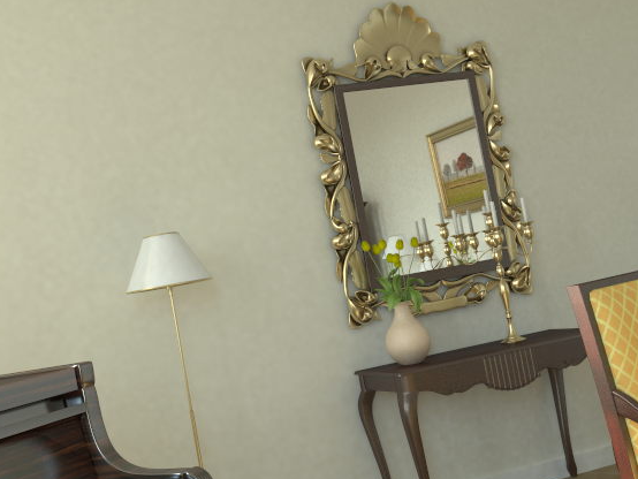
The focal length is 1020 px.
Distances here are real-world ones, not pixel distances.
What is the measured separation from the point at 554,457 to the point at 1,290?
295cm

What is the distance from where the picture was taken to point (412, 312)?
5.17 m

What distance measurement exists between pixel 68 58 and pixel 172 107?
529 millimetres

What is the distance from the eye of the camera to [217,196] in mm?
4850

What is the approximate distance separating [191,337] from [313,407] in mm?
693

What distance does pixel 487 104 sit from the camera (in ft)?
17.9

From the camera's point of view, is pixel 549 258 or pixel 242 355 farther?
pixel 549 258

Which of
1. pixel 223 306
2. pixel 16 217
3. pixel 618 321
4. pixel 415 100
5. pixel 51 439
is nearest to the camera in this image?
pixel 51 439

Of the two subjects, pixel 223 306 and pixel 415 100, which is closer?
pixel 223 306

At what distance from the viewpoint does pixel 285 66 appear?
5.06 meters

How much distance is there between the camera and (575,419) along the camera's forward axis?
549 cm

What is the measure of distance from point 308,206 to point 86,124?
114 centimetres

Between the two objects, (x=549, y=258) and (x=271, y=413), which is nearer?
(x=271, y=413)

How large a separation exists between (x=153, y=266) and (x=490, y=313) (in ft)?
6.37

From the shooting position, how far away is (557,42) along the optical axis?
5.70 meters

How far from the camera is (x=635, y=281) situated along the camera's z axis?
3273mm

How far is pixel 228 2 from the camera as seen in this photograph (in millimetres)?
4977

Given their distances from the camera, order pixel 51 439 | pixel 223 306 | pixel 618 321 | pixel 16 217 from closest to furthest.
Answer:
pixel 51 439
pixel 618 321
pixel 16 217
pixel 223 306

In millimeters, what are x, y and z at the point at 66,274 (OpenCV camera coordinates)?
(-1137, 158, 4537)

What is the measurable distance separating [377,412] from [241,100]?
1667 millimetres

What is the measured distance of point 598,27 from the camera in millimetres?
5822

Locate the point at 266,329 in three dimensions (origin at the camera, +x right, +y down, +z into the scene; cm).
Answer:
(-25, 43, 487)

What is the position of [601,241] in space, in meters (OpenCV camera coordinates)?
(1.54, 0.01, 5.67)
